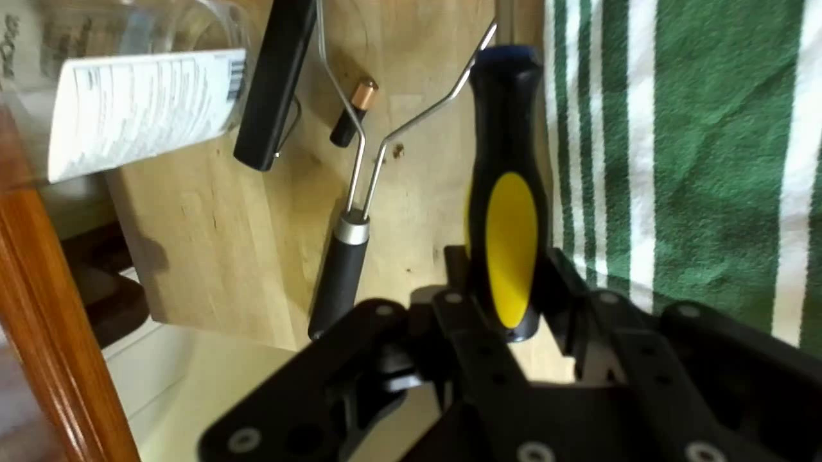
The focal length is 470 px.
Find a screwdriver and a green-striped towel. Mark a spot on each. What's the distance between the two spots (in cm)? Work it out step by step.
Screwdriver: at (506, 220), depth ~ 15.7 cm
Green-striped towel: at (683, 77), depth ~ 23.1 cm
Offset across the image ~ 12.4 cm
Depth offset = 23.1 - 15.7 = 7.4 cm
Straight-line distance = sqrt(offset across the image**2 + depth offset**2) = sqrt(12.4**2 + 7.4**2) = 14.4 cm
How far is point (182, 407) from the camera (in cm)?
64.2
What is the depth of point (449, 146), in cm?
30.3
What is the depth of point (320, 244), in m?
0.374
